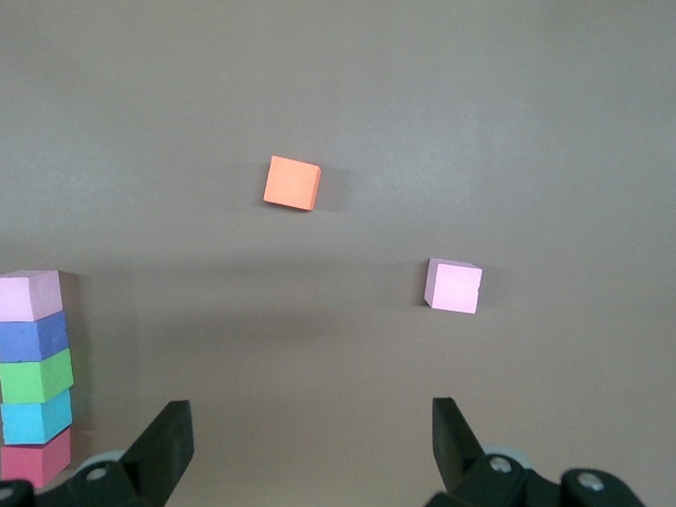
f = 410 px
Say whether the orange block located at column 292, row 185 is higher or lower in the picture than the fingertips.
higher
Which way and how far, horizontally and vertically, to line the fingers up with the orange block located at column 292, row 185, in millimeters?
49 millimeters to the left; 107 millimeters up
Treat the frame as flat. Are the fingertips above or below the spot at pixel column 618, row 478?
above
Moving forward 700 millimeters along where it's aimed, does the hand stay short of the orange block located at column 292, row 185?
no
